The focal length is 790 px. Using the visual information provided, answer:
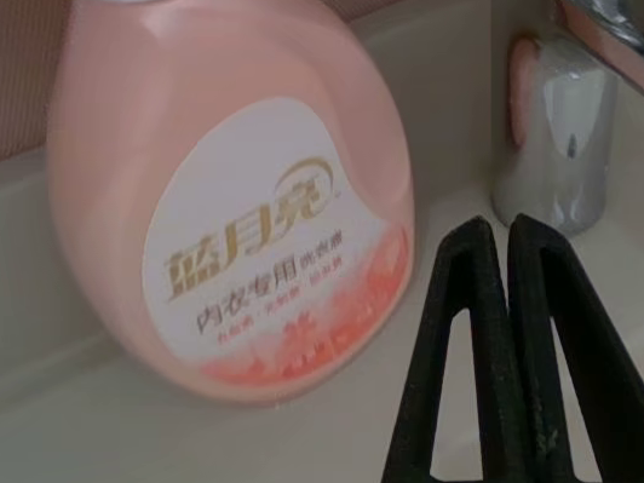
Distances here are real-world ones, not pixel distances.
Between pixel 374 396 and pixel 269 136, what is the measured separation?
123mm

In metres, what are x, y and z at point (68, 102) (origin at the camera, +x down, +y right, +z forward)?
(-0.034, -0.062, 0.209)

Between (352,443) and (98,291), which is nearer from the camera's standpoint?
(98,291)

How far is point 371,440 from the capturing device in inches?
11.28

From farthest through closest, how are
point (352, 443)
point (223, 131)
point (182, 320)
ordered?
point (352, 443) → point (182, 320) → point (223, 131)

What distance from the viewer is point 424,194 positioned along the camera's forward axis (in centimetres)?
35.4

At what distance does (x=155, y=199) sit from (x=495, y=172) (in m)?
0.16

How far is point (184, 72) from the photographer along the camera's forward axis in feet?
0.65

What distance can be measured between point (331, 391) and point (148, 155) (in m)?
0.13

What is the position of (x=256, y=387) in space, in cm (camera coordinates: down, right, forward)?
(5.0, -2.1, 27.2)

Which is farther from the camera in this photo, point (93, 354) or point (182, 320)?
point (93, 354)

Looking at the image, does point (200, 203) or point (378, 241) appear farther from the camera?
point (378, 241)

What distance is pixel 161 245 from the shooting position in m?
0.22

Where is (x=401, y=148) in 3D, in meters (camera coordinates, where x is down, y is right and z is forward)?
(-0.030, 0.027, 0.262)

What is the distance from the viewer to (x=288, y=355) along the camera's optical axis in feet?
0.89

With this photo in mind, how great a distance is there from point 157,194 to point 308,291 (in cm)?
6.8

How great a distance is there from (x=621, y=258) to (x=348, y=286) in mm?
126

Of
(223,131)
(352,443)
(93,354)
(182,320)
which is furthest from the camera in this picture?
(93,354)

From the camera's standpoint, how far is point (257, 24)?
20.3cm

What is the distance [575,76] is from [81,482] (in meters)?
0.23

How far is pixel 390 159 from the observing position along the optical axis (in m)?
0.26

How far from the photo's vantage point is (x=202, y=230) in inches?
8.78

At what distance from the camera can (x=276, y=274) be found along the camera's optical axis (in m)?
0.25
